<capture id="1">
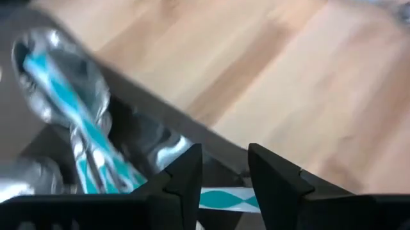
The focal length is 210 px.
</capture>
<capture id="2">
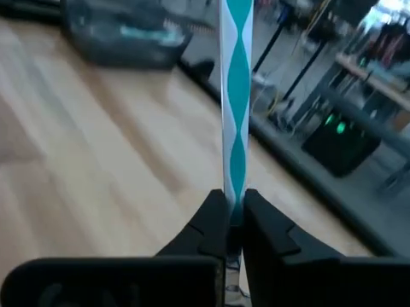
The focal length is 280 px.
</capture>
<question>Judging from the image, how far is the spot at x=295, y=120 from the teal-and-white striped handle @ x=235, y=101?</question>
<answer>approximately 311.2 cm</answer>
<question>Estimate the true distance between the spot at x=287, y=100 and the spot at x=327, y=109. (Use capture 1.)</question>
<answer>approximately 3.7 cm</answer>
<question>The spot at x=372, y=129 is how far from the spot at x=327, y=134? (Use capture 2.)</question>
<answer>approximately 37.3 cm</answer>
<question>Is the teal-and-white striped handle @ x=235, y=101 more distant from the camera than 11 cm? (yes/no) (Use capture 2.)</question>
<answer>no</answer>
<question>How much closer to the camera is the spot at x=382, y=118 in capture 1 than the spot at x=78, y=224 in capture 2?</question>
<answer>4.2 cm</answer>
